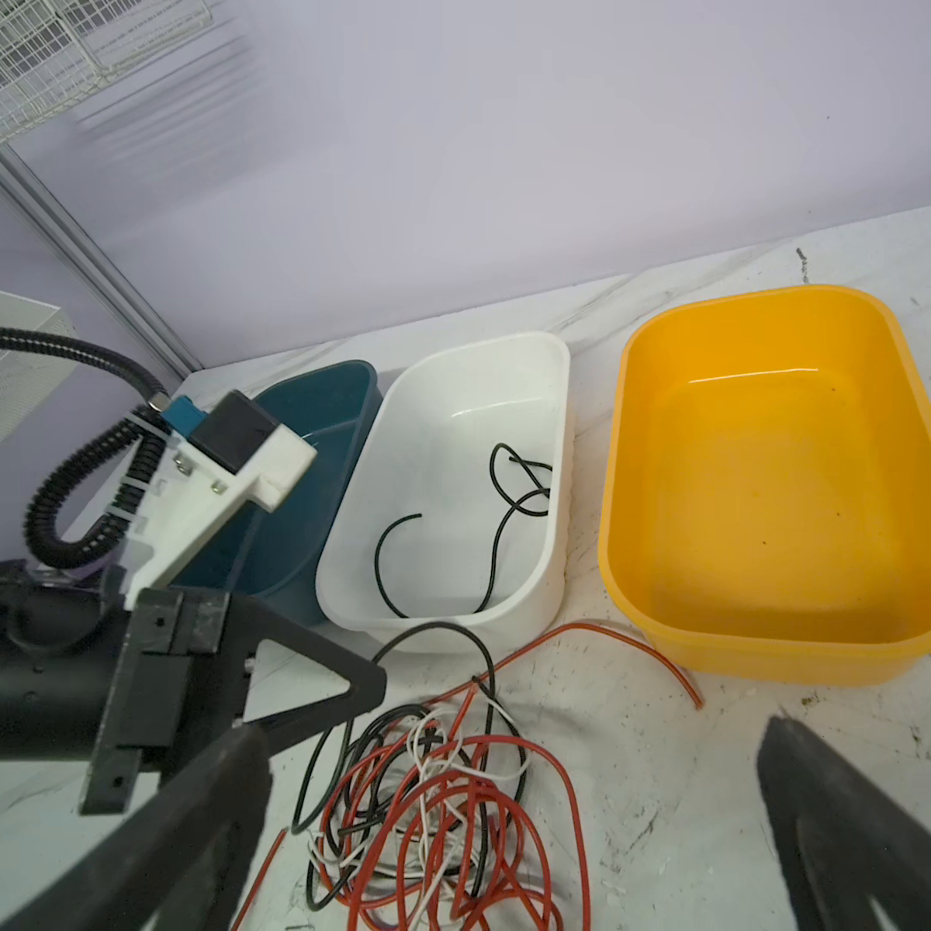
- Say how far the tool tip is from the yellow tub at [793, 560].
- Approximately 0.269 m.
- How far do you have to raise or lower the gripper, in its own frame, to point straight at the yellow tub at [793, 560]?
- Down by 0.103 m.
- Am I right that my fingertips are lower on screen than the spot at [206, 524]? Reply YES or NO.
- YES.
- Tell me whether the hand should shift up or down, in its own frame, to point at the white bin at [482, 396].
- Down.
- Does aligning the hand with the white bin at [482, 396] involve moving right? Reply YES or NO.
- NO
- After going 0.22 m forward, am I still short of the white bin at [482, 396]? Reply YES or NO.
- YES
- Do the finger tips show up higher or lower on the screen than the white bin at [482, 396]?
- Lower.
